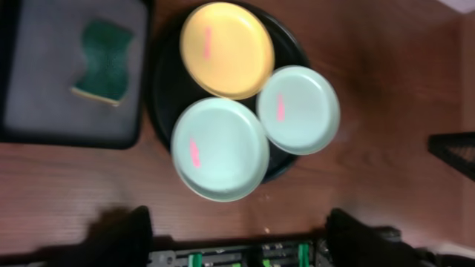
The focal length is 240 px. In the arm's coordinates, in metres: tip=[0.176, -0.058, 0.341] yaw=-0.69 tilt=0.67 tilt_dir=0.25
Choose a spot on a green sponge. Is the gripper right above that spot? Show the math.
Green sponge: at (102, 84)
Going straight down, the gripper lands at: (151, 165)
Error right in the picture ≈ -0.077 m
Error up in the picture ≈ 0.123 m
Picture right, in the arm's axes = (cos(yaw), sin(yaw)) = (cos(-0.69), sin(-0.69)) = (0.771, -0.637)
Picture up, in the arm's axes = (-sin(yaw), cos(yaw)) = (0.637, 0.771)
Move = error right × picture right + error up × picture up = -0.077 × (0.771, -0.637) + 0.123 × (0.637, 0.771) = (0.019, 0.144) m
Goal = tip + move = (0.176, -0.058) + (0.019, 0.144) = (0.195, 0.086) m
Distance to move = √(0.019² + 0.144²) = 0.145 m
Lined up (within 0.02 m)? 0.145 ≥ 0.02, so no
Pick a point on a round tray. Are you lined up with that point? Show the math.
Round tray: at (175, 92)
Going straight down, the gripper lands at: (151, 165)
Error right in the picture ≈ 0.035 m
Error up in the picture ≈ 0.130 m
Picture right, in the arm's axes = (cos(yaw), sin(yaw)) = (cos(-0.69), sin(-0.69)) = (0.771, -0.637)
Picture up, in the arm's axes = (-sin(yaw), cos(yaw)) = (0.637, 0.771)
Move = error right × picture right + error up × picture up = 0.035 × (0.771, -0.637) + 0.130 × (0.637, 0.771) = (0.110, 0.078) m
Goal = tip + move = (0.176, -0.058) + (0.110, 0.078) = (0.286, 0.020) m
Distance to move = √(0.110² + 0.078²) = 0.135 m
Lined up (within 0.02 m)? 0.135 ≥ 0.02, so no
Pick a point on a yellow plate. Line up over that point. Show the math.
Yellow plate: at (226, 48)
Going straight down, the gripper lands at: (151, 165)
Error right in the picture ≈ 0.130 m
Error up in the picture ≈ 0.228 m
Picture right, in the arm's axes = (cos(yaw), sin(yaw)) = (cos(-0.69), sin(-0.69)) = (0.771, -0.637)
Picture up, in the arm's axes = (-sin(yaw), cos(yaw)) = (0.637, 0.771)
Move = error right × picture right + error up × picture up = 0.130 × (0.771, -0.637) + 0.228 × (0.637, 0.771) = (0.245, 0.093) m
Goal = tip + move = (0.176, -0.058) + (0.245, 0.093) = (0.421, 0.035) m
Distance to move = √(0.245² + 0.093²) = 0.262 m
Lined up already (within 0.02 m)? 0.262 ≥ 0.02, so no
